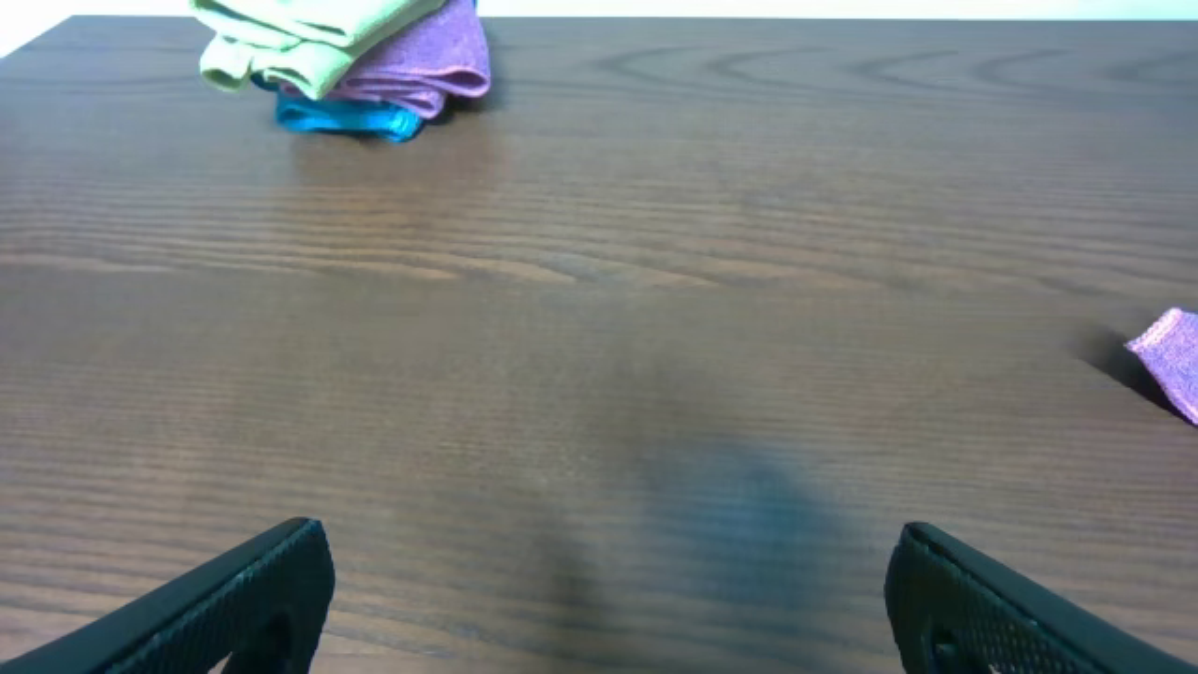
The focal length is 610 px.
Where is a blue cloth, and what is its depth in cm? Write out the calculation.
Position in the image: (384, 120)
Opposite edges: (276, 111), (421, 125)
Size in pixels = √((421 − 276)² + (125 − 111)²) = 146 px
True size ≈ 10.4 cm
Depth = focal length × true size ÷ size in pixels = 610 × 10.4 ÷ 146 = 43.5 cm
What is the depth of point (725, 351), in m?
0.284
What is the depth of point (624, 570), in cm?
21.7
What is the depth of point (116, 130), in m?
0.432
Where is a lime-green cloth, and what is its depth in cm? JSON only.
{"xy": [292, 40], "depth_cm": 33.6}
